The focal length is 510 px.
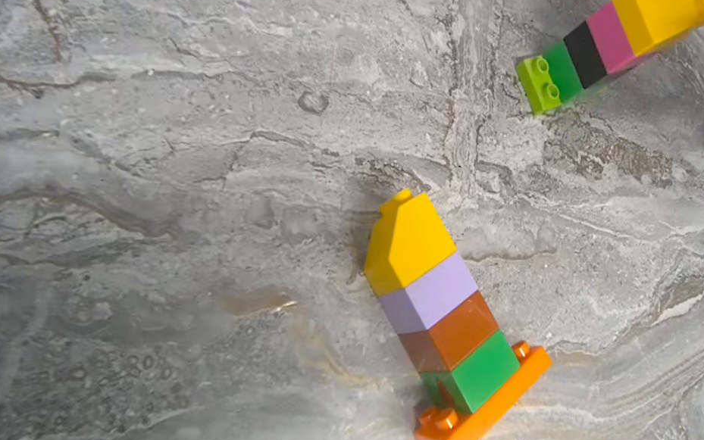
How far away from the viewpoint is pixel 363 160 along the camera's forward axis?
0.824ft

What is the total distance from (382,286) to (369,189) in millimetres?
46

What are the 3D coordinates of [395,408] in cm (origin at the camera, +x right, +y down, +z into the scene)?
(2.2, 7.9, 23.1)

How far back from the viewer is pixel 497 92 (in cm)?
28.7

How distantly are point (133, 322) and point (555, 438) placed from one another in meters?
0.202

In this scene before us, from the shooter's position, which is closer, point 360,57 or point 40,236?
point 40,236

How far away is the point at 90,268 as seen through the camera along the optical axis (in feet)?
0.687

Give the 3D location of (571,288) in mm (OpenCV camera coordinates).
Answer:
(127, 37, 274)

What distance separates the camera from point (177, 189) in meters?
0.224

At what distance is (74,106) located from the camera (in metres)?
0.220

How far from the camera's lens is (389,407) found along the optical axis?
23.1 cm

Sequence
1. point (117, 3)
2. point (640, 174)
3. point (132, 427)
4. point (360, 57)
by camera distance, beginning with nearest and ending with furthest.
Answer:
point (132, 427) → point (117, 3) → point (360, 57) → point (640, 174)

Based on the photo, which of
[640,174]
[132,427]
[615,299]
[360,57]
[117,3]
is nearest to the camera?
[132,427]

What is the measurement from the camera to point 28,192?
0.209 m

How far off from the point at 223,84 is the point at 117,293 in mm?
91

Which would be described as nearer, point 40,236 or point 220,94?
point 40,236

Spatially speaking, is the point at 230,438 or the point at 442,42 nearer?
the point at 230,438

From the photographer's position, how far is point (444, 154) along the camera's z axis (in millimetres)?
267

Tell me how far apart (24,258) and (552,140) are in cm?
25.6

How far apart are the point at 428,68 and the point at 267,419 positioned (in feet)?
0.590

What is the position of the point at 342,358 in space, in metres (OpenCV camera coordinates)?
(-0.002, 0.056, 0.229)

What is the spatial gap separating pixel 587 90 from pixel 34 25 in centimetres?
25.8

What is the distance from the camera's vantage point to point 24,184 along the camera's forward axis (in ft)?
0.688
